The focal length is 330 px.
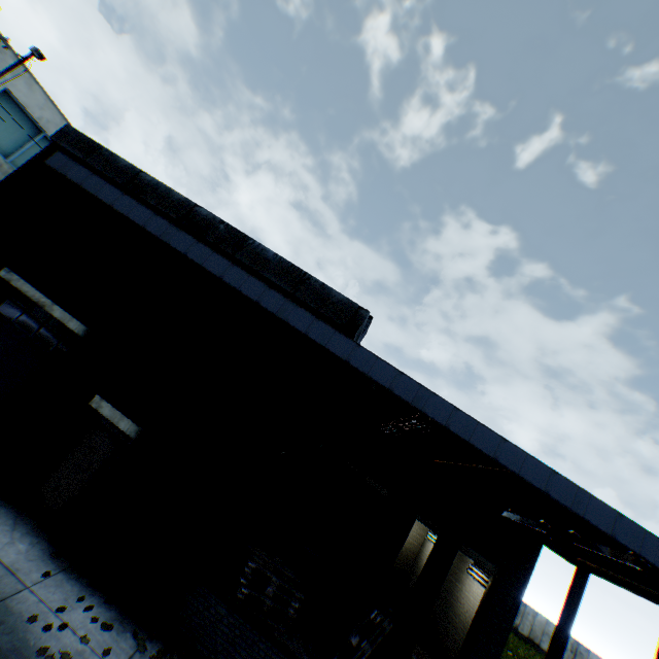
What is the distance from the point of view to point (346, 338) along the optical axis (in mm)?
5992

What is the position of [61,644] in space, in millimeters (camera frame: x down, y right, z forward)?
(4345, -3705, 4551)

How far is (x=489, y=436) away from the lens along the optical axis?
18.1ft

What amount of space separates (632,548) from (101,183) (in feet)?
37.9

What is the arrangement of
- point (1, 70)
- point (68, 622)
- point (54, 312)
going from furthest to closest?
1. point (1, 70)
2. point (54, 312)
3. point (68, 622)

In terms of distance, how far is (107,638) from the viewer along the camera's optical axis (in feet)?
16.6

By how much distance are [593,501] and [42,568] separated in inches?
354

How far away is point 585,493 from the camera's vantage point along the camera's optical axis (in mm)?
5270

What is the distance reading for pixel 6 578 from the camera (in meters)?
4.89

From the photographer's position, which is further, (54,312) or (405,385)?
(54,312)

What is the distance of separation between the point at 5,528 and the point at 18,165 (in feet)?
62.7

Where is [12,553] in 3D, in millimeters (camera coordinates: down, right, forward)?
(3619, -5116, 5324)

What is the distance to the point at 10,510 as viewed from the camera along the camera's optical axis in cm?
610

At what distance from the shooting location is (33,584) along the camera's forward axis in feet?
16.6

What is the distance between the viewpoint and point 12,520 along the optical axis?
5914 millimetres

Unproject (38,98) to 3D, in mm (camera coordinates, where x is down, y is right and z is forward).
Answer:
(-11104, -13973, 15828)

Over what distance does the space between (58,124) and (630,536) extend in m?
26.2

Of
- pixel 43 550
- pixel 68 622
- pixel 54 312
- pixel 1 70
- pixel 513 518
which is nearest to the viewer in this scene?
pixel 68 622

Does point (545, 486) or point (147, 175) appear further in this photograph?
point (147, 175)

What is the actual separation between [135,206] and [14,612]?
22.3 ft

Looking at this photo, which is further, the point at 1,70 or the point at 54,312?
the point at 1,70

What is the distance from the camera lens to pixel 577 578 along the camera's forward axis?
28.7 ft

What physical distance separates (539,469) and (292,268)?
6.24m
